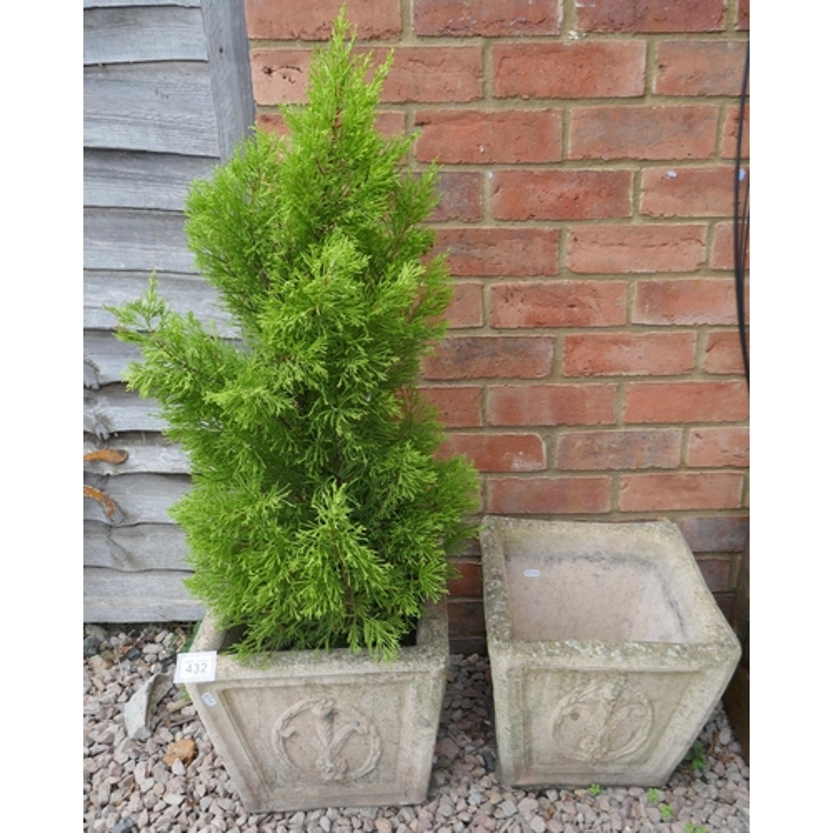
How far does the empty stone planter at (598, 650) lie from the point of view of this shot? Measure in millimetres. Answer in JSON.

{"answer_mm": 1311}

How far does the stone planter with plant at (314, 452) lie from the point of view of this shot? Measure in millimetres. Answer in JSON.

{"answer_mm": 1258}

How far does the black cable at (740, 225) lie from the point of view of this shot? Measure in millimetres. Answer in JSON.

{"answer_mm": 1474}

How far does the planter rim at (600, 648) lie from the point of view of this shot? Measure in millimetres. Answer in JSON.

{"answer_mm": 1313}

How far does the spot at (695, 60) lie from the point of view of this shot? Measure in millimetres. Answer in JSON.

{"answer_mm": 1400}

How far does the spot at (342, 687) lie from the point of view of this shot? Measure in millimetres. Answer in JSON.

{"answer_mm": 1315}

